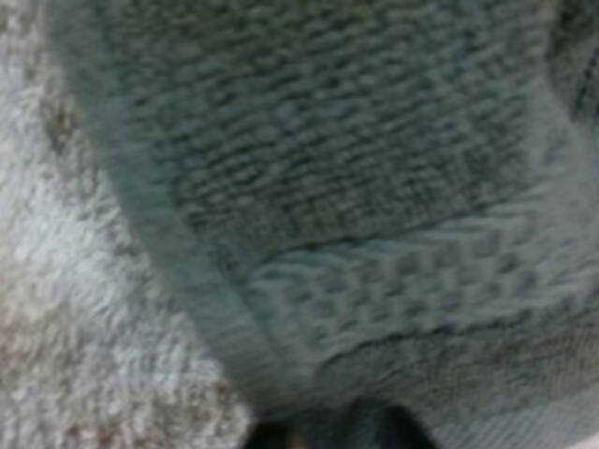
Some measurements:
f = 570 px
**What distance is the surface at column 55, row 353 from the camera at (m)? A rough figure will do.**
0.10 m

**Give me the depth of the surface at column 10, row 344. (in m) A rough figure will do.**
0.09 m

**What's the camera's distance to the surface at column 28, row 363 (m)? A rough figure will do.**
0.09 m

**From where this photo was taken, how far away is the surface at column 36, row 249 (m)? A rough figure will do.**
0.09 m

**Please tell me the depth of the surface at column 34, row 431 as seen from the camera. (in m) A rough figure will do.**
0.10 m

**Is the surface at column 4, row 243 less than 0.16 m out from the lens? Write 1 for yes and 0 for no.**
1

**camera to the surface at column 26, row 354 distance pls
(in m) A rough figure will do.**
0.09 m

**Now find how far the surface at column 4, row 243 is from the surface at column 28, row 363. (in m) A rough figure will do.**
0.02 m

